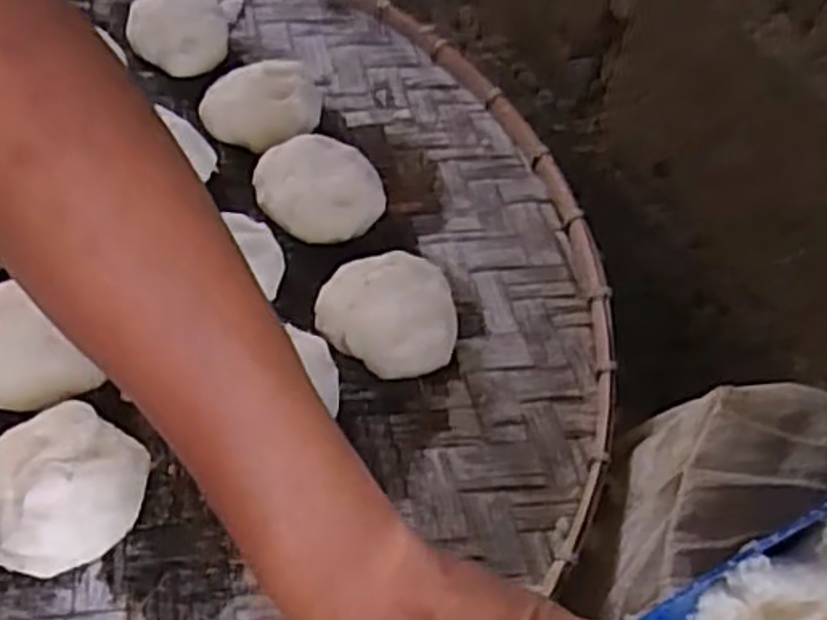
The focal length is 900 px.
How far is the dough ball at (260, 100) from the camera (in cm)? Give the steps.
Endpoints: (198, 106), (322, 106)
True size: about 9.3 cm
Apparent size = 322 - 198 = 124 px
Distance from the camera = focal length * true size / apparent size = 900 * 9.3 / 124 = 67.5 cm
